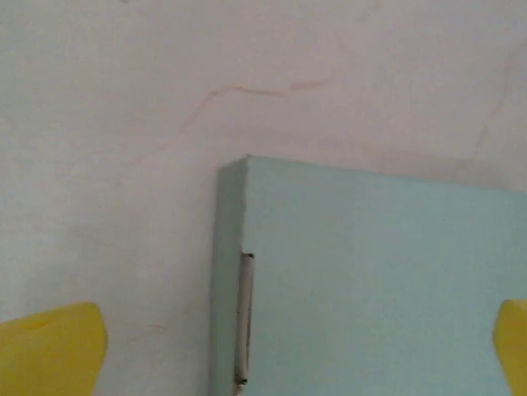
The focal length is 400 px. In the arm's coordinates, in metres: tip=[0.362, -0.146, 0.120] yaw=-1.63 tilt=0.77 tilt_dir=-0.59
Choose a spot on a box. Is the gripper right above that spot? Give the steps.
Box: at (393, 295)
Where the gripper would land: (205, 289)
Error right in the image ≈ 0.081 m
Error up in the image ≈ -0.004 m
Image right, in the arm's axes = (cos(yaw), sin(yaw)) = (cos(-1.63), sin(-1.63)) = (-0.059, -0.998)
Image up, in the arm's axes = (-sin(yaw), cos(yaw)) = (0.998, -0.059)
Move = error right × image right + error up × image up = 0.081 × (-0.059, -0.998) + (-0.004) × (0.998, -0.059) = (-0.009, -0.081) m
New position = tip + move = (0.362, -0.146) + (-0.009, -0.081) = (0.353, -0.227) m
Distance to move = √((-0.009)² + (-0.081)²) = 0.081 m
Lined up (within 0.02 m)? 0.081 ≥ 0.02, so no
